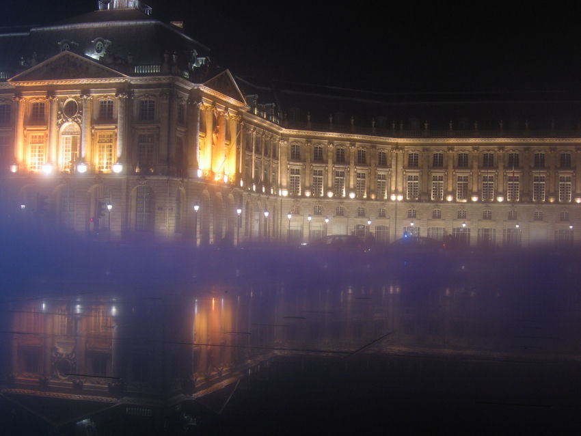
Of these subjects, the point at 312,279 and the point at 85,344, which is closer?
the point at 85,344

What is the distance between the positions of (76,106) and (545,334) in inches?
2267

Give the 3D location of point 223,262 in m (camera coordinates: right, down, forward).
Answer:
(-3.79, 2.48, 44.78)

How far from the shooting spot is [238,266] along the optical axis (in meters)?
45.4

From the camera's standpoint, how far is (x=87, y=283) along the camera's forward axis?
106ft

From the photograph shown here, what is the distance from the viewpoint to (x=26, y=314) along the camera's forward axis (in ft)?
67.8

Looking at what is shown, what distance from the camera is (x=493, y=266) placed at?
183 ft

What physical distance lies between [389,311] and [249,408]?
13.0m

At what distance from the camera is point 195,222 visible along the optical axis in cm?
6994

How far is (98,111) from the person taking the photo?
68.9m

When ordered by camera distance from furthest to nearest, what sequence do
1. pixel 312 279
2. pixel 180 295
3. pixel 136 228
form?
pixel 136 228
pixel 312 279
pixel 180 295

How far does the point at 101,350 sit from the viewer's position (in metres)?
15.0

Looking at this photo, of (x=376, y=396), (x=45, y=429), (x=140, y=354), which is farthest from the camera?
(x=140, y=354)

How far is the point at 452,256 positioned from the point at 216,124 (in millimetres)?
26427

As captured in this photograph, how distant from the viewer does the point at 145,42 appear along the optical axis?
68938 mm

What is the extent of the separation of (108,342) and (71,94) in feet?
186

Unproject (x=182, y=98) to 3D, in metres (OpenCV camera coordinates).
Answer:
(-9.44, -10.39, 69.31)

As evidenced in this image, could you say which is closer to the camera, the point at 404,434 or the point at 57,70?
the point at 404,434

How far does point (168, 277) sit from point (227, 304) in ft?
42.7

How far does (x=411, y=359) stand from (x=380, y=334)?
3396 mm

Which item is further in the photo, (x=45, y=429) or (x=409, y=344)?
(x=409, y=344)

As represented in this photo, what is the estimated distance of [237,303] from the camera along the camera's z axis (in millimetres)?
25094

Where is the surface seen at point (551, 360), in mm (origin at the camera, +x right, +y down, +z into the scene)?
(4902, 2672, 14922)
